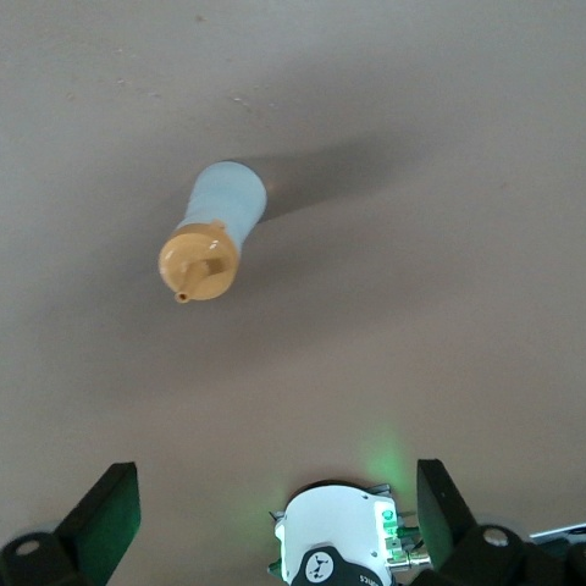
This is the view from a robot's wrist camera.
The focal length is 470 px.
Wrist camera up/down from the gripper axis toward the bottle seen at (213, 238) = up
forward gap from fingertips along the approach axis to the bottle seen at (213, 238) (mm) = 171
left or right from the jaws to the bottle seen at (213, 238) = left
